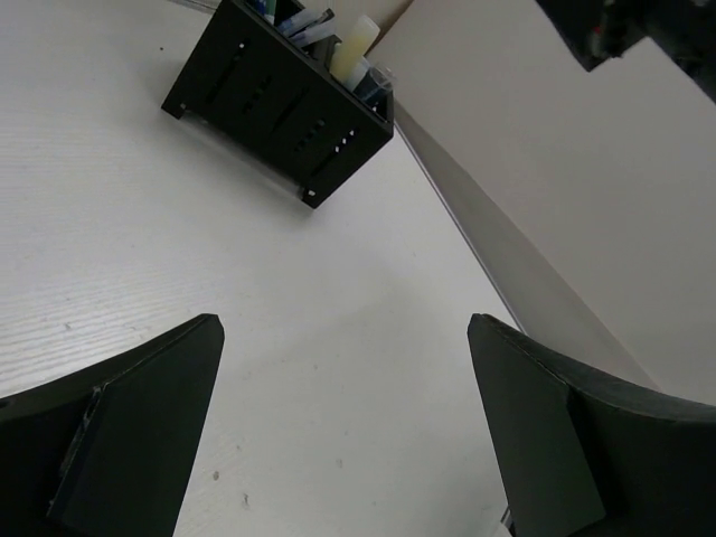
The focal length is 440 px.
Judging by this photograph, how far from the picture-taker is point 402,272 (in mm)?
570

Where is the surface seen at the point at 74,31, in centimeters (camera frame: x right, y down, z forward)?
(-25.9, -22.0, 39.1)

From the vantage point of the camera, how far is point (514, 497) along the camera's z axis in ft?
0.354

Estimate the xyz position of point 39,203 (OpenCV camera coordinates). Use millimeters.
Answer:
(-220, -49, 296)

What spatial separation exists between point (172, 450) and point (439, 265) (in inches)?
22.26

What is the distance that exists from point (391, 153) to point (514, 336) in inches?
25.47

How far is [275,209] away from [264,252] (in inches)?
2.48

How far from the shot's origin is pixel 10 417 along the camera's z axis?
0.064 metres

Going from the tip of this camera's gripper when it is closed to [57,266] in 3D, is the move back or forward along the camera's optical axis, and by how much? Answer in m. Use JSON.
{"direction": "forward", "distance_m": 0.135}

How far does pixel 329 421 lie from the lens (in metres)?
0.373

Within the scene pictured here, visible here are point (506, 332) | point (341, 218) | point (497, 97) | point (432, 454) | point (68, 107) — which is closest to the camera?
point (506, 332)

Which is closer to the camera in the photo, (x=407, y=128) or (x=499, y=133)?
(x=499, y=133)

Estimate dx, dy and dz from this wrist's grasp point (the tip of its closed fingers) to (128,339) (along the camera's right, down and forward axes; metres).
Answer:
(-0.151, 0.027, 0.143)

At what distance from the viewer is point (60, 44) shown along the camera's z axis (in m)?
0.375

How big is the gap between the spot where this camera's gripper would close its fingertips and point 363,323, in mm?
318

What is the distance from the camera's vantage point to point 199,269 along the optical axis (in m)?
0.359

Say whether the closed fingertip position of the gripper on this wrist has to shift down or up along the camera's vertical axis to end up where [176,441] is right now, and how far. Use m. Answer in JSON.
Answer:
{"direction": "down", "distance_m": 0.026}

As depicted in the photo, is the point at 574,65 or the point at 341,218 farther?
the point at 574,65

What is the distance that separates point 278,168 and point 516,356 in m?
0.404

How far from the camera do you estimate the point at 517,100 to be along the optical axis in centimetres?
74.1

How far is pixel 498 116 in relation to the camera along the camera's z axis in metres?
0.760

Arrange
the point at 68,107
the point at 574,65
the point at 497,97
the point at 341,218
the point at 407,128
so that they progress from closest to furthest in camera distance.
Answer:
the point at 68,107
the point at 341,218
the point at 574,65
the point at 497,97
the point at 407,128

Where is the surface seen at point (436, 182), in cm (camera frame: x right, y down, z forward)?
(14.4, -17.6, 83.2)

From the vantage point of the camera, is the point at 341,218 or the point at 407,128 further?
the point at 407,128

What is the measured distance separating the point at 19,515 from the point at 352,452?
33.4 cm

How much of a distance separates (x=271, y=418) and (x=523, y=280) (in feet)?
1.914

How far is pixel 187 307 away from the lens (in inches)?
13.18
